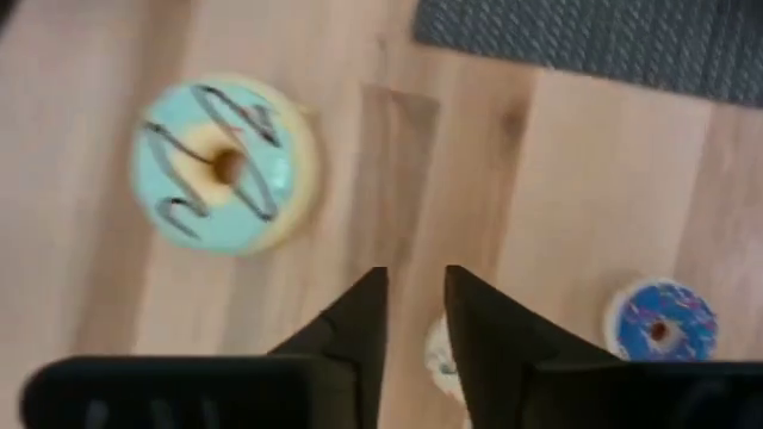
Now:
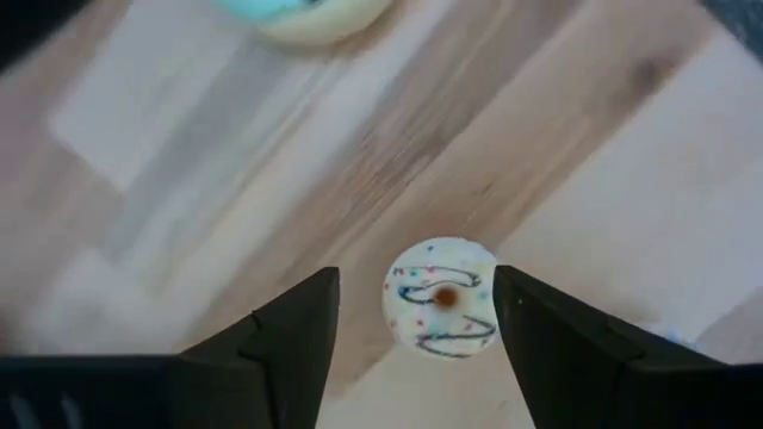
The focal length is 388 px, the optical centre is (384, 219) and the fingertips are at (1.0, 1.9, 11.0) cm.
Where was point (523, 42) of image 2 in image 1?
[419, 149]
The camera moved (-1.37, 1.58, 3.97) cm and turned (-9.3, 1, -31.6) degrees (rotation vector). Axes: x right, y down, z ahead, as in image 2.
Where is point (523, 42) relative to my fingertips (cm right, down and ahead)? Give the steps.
In image 1: (419, 149)
Lens distortion: small
Without the rotation = (419, 149) rotated by (9.3, -1, 31.6) degrees = (464, 113)
Parallax in y = 113 - 42 = 71 px
Pixels from centre = 113 - 219 = -106 px
Depth = (focal length × move down - pixels from centre × move ahead) / parallax = (388 × 1.58 - (-106) × 3.97) / 71 = (613.04 - (-420.82)) / 71 = 1033.86 / 71 = 14.6 cm
Right of the camera = (x - centre x) × depth / focal length = (523 - 384) × 14.6 / 388 = 5.2 cm
Down from the camera = (y - centre y) × depth / focal length = (42 - 219) × 14.6 / 388 = -6.7 cm
From the fingertips = (right, down, depth) - fingertips = (5.2, -6.7, 14.6) - (1.0, 1.9, 11.0) = (4.2, -8.6, 3.6) cm
Would closing now pinch that exact spot? no
